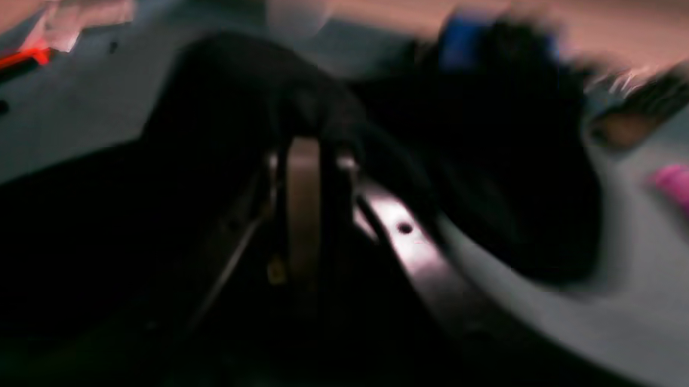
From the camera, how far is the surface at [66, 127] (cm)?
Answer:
37.6 centimetres
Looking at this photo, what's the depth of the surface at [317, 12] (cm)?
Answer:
44.0 centimetres
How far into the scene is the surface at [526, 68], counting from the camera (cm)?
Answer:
36.1 centimetres
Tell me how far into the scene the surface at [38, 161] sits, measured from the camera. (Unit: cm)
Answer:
35.7 centimetres
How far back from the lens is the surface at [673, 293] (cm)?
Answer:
30.8 centimetres
